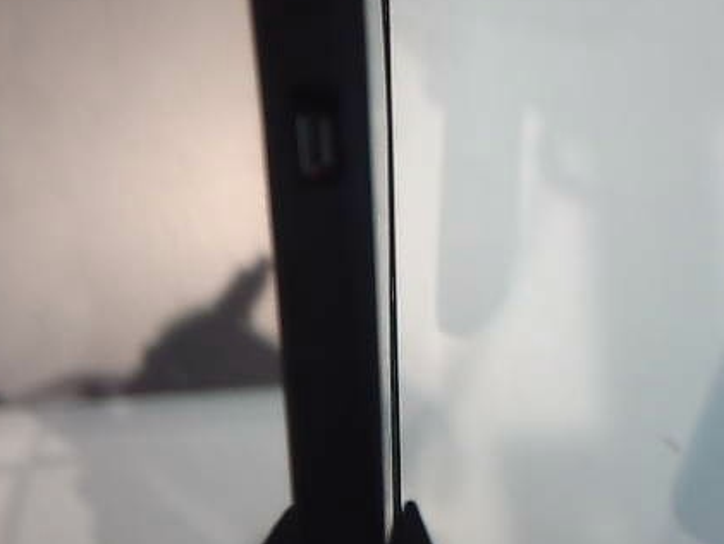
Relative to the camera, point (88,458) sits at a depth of 34.3 centimetres.
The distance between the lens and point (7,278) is 33.1 centimetres.
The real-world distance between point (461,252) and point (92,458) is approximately 18.4 centimetres.
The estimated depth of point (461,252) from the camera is 26.7 centimetres.
